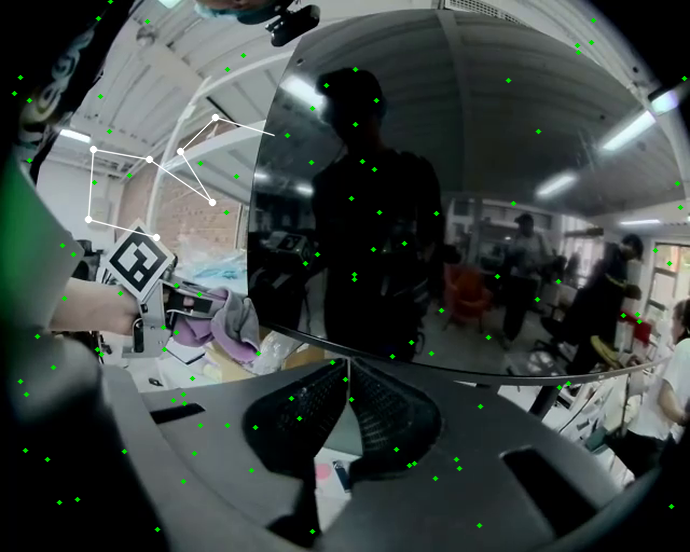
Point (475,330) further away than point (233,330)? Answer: no
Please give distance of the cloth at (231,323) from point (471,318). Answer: roughly 30.4 cm
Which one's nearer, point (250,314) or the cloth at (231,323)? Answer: the cloth at (231,323)
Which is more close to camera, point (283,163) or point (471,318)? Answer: point (471,318)
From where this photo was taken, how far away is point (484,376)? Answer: roughly 14.2 cm
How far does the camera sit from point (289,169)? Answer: roughly 19.8 cm
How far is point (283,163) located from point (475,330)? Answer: roughly 32.7 cm
